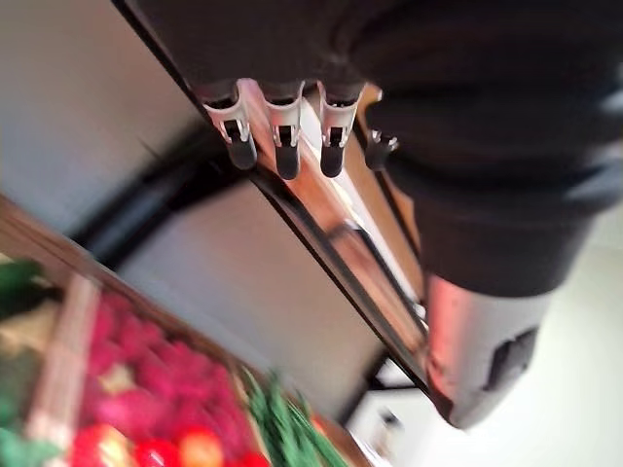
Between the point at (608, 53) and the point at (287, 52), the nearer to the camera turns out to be the point at (608, 53).
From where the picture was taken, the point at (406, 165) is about 0.07 m away.
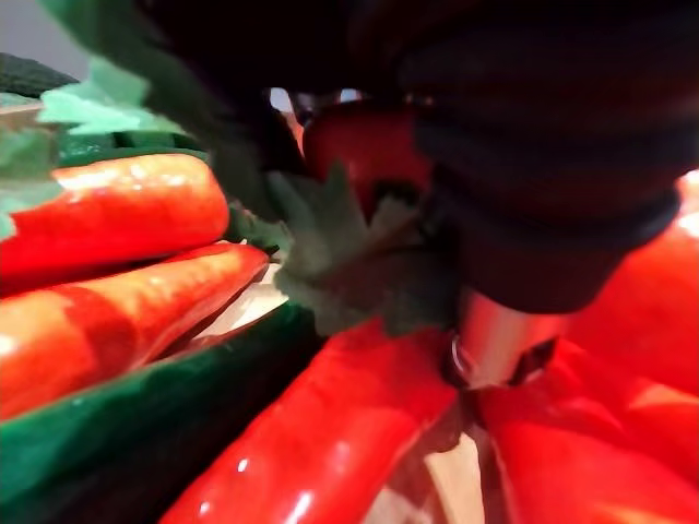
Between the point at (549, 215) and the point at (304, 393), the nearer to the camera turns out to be the point at (549, 215).
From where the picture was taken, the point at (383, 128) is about 0.07 m away.
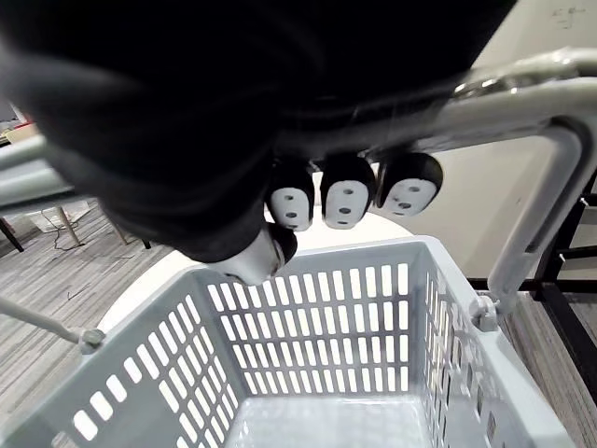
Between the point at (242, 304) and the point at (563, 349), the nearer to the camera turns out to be the point at (242, 304).
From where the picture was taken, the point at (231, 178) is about 0.06 m away.
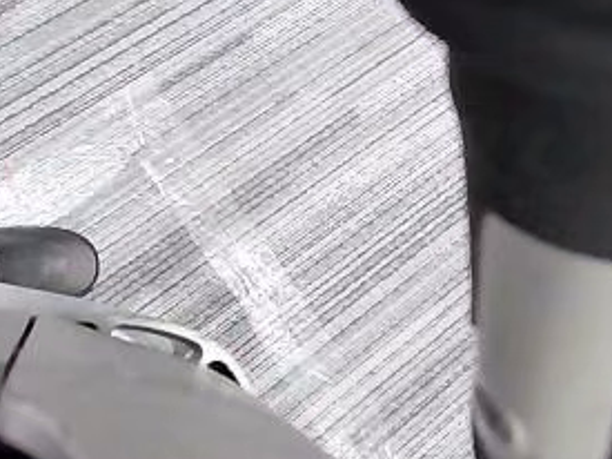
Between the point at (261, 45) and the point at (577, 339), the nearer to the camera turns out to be the point at (577, 339).
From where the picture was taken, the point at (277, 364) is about 0.65 m away.
